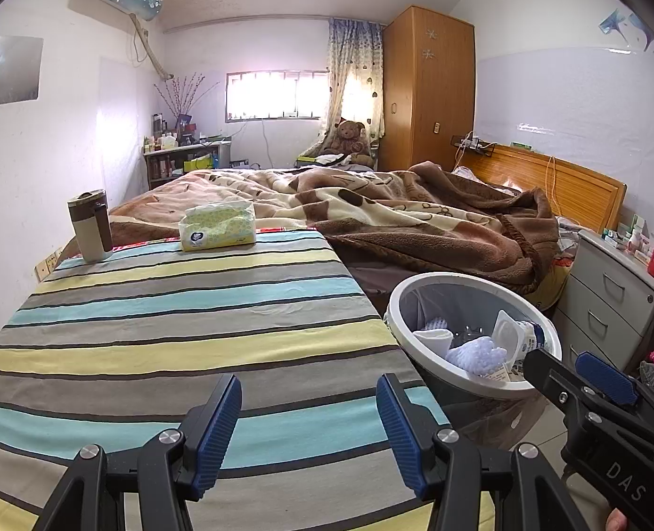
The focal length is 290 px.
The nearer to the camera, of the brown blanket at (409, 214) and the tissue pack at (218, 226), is the tissue pack.
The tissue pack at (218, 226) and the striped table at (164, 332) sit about 26.0 centimeters from each other.
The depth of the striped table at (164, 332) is 27.4 centimeters.
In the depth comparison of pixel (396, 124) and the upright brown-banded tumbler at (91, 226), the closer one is the upright brown-banded tumbler at (91, 226).
